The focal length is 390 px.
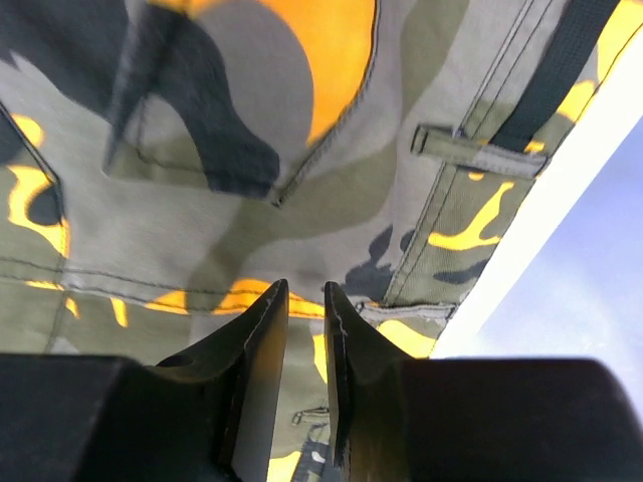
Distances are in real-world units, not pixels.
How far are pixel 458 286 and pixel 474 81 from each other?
0.104 m

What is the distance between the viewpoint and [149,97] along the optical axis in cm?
12.3

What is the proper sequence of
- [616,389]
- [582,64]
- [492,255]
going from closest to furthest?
[616,389]
[582,64]
[492,255]

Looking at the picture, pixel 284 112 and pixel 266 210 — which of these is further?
pixel 266 210

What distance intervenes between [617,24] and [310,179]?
12.0 centimetres

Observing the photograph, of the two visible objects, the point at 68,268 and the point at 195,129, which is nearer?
the point at 195,129

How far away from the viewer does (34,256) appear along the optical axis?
0.479 feet

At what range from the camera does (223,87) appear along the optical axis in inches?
4.90

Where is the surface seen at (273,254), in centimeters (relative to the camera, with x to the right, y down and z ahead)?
(-2.0, 0.3, 16.5)

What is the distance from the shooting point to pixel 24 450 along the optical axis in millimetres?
30

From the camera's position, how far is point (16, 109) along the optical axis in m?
0.117

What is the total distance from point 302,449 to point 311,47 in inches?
9.47

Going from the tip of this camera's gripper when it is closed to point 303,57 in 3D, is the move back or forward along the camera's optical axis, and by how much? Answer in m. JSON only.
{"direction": "back", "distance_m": 0.028}

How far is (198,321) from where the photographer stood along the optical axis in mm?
174

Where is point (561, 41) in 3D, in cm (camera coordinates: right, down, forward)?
(8.2, -7.1, 13.4)

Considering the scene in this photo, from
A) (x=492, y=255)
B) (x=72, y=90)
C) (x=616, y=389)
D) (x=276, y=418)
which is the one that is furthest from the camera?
(x=276, y=418)

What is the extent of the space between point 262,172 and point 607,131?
0.497 feet

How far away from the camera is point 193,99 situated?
4.93 inches

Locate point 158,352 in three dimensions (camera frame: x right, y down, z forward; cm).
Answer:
(-7.5, 4.9, 18.0)

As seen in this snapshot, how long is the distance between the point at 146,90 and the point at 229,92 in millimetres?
25

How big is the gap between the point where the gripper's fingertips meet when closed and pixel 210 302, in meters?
0.047

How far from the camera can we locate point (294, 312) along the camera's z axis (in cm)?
18.5

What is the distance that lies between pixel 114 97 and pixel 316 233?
8.5 cm

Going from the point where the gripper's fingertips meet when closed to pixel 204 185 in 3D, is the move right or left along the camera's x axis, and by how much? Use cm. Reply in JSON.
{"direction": "left", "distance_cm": 3.6}

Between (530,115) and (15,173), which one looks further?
(530,115)

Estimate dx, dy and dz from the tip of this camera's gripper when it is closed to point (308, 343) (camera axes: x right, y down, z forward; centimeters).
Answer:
(0.0, 3.3, 5.1)

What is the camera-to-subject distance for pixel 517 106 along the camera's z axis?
0.478 feet
